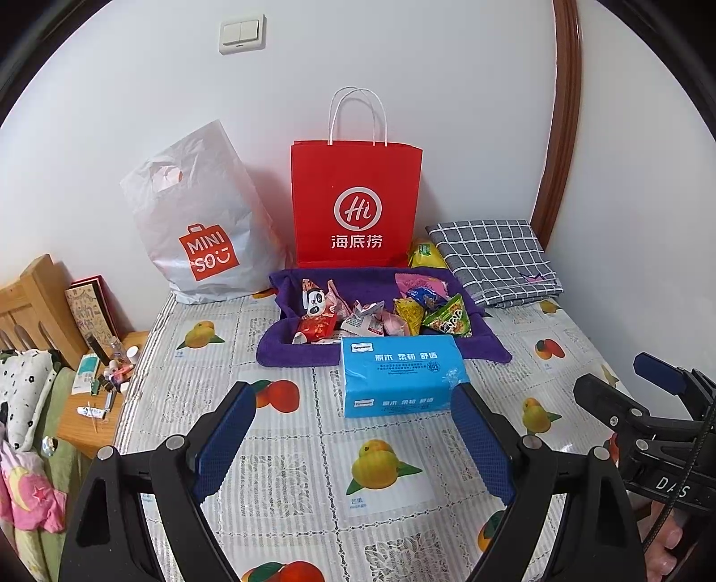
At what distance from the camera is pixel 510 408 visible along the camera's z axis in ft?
1.092

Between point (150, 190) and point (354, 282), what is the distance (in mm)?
411

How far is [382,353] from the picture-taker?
0.332 metres

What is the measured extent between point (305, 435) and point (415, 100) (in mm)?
632

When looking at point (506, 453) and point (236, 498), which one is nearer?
point (506, 453)

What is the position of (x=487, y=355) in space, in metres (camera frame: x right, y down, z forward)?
(0.217, 0.070, 0.401)

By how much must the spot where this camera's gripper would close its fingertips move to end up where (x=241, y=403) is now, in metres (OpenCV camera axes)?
(-0.043, 0.001, -0.033)

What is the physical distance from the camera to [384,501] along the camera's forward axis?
239 millimetres

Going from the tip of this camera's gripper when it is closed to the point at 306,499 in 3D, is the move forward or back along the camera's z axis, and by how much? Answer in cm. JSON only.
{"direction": "forward", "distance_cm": 10.6}

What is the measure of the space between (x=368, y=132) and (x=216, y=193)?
32.8cm

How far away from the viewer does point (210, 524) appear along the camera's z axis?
195 mm

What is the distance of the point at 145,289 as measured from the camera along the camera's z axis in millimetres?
577

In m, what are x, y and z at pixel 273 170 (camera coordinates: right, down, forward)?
(-0.160, -0.285, 0.488)

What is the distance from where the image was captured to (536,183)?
59.9 cm

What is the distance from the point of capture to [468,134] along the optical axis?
1.636 feet

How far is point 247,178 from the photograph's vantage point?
1.330 feet

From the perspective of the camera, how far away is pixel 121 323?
61.3cm

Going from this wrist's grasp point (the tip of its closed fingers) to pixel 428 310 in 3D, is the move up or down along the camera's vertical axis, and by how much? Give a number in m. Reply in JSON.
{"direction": "up", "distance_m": 0.037}

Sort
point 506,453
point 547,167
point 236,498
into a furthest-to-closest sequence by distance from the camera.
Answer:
point 547,167
point 236,498
point 506,453

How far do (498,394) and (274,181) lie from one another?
0.562 m

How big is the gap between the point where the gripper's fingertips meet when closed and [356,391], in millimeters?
173

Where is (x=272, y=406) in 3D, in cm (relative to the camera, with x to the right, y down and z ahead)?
(-10.3, 12.2, 32.9)

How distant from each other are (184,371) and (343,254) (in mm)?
353

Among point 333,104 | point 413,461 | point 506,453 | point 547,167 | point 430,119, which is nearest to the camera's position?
point 506,453

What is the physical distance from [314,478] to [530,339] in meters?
0.445

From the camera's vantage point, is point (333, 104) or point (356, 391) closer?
point (356, 391)

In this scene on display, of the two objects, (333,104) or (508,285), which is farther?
(508,285)
